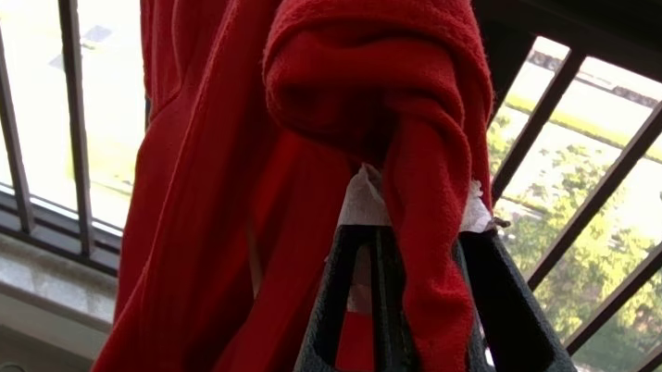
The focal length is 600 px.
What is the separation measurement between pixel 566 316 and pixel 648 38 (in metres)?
0.468

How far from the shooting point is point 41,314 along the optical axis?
3.890 ft

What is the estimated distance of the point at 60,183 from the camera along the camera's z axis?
110.3 cm

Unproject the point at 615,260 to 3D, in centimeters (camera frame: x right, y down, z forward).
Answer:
(40.4, 10.6, 82.9)

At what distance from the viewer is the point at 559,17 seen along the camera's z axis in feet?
2.034

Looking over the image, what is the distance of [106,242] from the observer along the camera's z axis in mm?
1156

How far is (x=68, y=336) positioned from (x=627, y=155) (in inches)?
41.98

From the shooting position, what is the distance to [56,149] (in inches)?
41.24

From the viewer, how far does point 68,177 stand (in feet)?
3.563

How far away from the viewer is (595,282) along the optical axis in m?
0.867

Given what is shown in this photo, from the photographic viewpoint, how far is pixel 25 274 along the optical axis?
117.4 cm

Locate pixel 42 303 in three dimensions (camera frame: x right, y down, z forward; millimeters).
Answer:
(-549, 226, 1161)

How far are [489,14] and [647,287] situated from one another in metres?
0.479

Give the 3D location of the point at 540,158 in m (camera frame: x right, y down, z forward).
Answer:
(0.269, -0.035, 0.762)

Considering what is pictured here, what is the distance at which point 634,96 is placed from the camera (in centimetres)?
67.2

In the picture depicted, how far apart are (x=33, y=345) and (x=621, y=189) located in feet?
4.024

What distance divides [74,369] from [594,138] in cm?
114.8

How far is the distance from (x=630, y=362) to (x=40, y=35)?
3.428 feet
